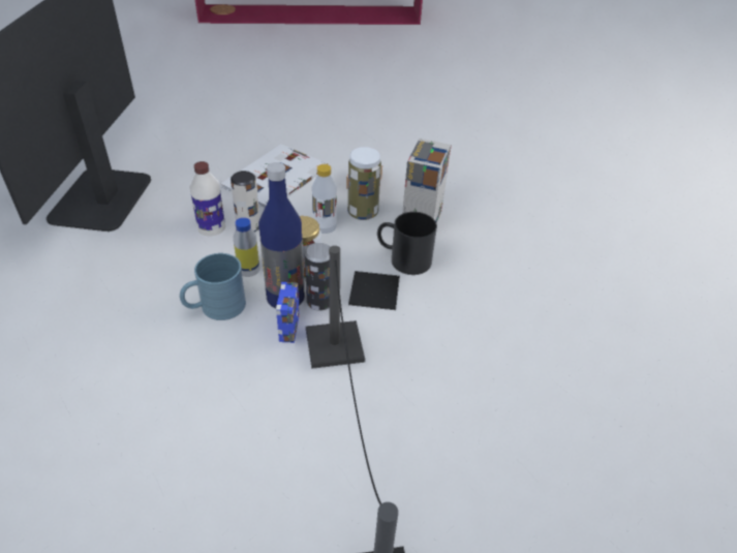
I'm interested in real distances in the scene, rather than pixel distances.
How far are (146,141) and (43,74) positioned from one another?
0.47 m

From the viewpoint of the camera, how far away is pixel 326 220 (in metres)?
1.36

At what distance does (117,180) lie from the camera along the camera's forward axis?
1.48 meters

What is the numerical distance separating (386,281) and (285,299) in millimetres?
244

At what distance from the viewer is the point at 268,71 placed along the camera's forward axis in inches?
76.80

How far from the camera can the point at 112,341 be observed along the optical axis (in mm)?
1137

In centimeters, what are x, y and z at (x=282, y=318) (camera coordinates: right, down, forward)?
(-15.2, 7.5, 110.6)

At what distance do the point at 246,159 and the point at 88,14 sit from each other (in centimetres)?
47.0

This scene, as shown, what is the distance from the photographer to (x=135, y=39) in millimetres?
2089

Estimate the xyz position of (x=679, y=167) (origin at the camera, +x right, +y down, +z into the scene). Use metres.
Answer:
(0.803, -0.280, 1.632)

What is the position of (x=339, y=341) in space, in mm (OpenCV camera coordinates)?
(-53, 118, 1135)

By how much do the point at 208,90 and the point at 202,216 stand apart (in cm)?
68.2

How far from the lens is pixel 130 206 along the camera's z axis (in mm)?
1413

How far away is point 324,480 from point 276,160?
872 mm

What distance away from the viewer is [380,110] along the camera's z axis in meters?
1.80

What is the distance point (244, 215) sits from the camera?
133.5 cm

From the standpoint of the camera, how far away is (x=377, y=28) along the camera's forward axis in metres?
2.23

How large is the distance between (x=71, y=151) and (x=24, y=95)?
0.605 ft
